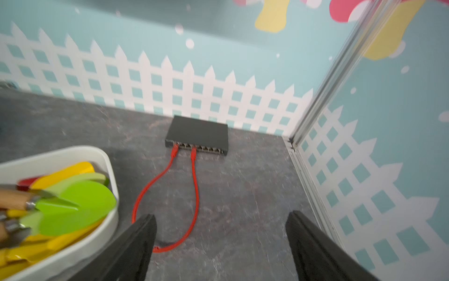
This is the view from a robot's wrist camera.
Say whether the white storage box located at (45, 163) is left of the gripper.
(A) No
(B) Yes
B
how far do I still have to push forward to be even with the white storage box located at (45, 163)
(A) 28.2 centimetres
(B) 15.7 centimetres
B
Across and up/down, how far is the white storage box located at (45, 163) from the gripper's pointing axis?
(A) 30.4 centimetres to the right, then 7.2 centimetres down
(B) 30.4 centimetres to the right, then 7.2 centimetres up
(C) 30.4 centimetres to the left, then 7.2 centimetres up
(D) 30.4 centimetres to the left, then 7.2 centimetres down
D
